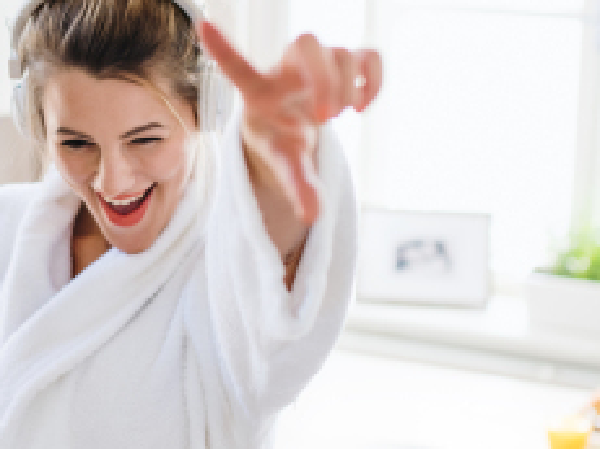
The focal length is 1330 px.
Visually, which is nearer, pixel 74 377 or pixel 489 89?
pixel 74 377

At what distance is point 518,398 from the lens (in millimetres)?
2634

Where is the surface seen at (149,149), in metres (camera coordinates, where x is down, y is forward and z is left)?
(-0.07, 1.17, 0.13)

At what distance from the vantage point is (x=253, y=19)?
263 centimetres

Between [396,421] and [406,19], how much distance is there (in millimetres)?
918

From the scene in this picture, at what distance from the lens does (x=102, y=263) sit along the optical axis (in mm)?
1292

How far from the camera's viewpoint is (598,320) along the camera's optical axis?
2745 mm

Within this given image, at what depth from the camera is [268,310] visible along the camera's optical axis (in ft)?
3.07

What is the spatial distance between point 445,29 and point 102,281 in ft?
5.86

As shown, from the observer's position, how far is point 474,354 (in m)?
2.85

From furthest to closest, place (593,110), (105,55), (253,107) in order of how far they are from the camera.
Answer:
1. (593,110)
2. (105,55)
3. (253,107)

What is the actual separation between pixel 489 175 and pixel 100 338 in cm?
183

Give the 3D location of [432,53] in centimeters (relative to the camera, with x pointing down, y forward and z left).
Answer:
(-37, 295, -28)

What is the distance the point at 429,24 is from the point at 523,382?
788 mm

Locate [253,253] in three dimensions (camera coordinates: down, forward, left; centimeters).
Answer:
(2, 93, 3)

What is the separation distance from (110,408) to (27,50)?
346 millimetres

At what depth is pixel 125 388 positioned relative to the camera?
1.25 meters

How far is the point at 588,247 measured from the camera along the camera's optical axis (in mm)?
2790

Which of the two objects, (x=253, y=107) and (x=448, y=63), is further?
(x=448, y=63)

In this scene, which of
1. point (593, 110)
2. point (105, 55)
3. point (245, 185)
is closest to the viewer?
point (245, 185)

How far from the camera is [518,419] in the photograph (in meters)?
2.55

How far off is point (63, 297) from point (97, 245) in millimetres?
109

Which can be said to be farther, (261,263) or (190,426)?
(190,426)
